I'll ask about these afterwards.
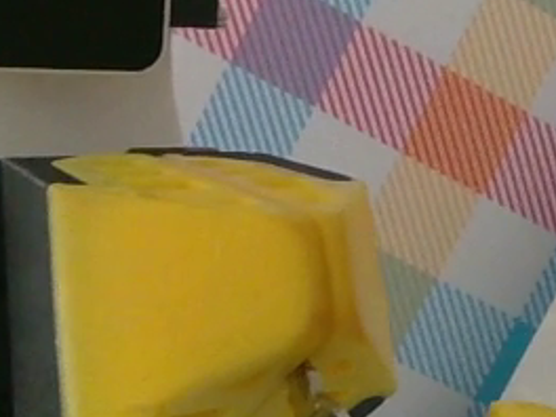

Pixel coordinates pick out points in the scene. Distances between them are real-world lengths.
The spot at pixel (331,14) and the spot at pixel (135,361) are 65.5 centimeters apart.
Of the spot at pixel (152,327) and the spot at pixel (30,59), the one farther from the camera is the spot at pixel (30,59).
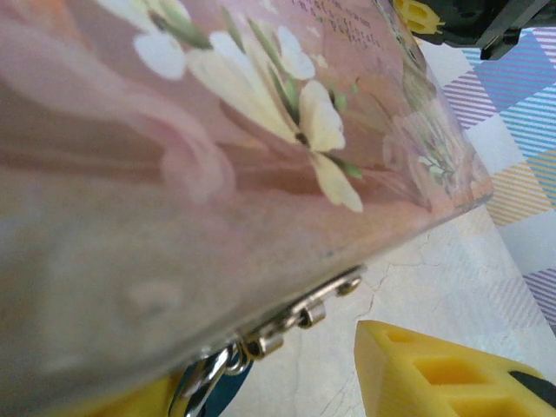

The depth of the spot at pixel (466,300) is 30.3 centimeters.
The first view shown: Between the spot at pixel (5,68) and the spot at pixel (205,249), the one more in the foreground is the spot at pixel (205,249).
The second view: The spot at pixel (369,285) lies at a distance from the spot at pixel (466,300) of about 15.9 centimeters.
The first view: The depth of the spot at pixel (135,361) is 10.4 centimeters.
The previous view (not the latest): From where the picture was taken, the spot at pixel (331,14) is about 72.6 centimeters away.
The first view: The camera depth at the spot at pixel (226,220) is 10.2 centimeters.
